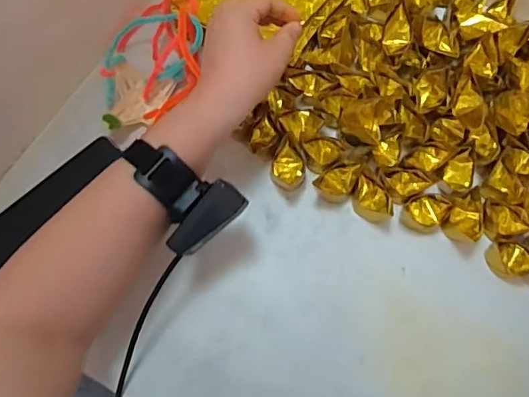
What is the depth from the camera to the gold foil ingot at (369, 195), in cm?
51.3
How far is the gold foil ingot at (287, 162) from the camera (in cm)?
52.3
